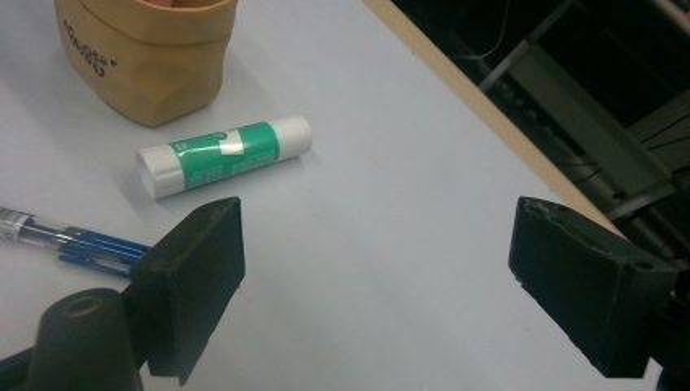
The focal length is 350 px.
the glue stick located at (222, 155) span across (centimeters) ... 2.4
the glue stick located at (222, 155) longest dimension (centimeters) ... 9.6
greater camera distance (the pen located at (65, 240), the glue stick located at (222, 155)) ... glue stick
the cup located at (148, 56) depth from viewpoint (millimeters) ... 160
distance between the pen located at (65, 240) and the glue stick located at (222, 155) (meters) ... 0.075
